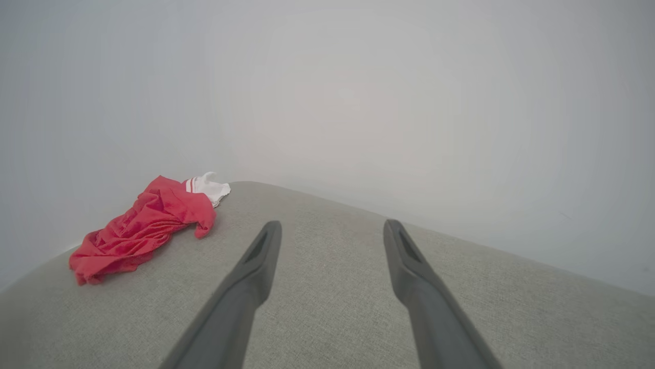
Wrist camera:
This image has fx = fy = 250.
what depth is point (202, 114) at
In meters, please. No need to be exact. Roughly 0.89 m
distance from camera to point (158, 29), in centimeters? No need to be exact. Roughly 79 cm
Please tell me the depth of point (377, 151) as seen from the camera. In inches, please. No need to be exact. Roughly 23 in
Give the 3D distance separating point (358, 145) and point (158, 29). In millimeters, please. Roughly 766 mm
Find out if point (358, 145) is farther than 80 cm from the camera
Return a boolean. False
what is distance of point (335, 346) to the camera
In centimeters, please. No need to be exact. Roughly 24 cm
